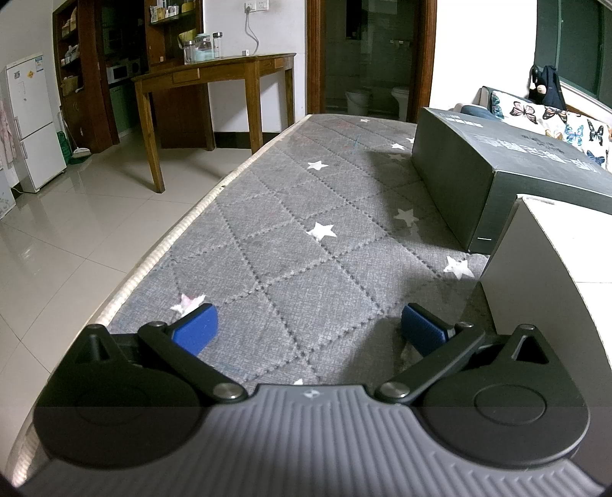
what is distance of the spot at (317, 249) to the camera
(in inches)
Roughly 8.1in
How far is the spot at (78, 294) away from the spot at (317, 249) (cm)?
Roughly 136.3cm
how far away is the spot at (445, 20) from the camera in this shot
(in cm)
Roughly 135.4cm
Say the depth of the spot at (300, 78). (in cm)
Roughly 185.0cm
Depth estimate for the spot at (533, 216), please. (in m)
Roughly 0.121m
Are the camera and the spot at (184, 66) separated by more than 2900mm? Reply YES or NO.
NO
